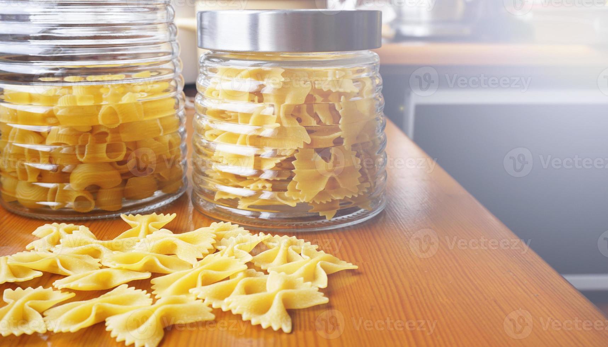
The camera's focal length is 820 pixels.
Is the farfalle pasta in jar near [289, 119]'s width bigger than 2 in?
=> Yes.
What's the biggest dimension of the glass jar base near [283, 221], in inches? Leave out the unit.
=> 4.2
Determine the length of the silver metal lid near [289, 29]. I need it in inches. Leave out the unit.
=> 3.8
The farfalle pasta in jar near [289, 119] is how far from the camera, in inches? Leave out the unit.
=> 17.6
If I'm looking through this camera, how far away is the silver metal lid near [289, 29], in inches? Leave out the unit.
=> 17.0
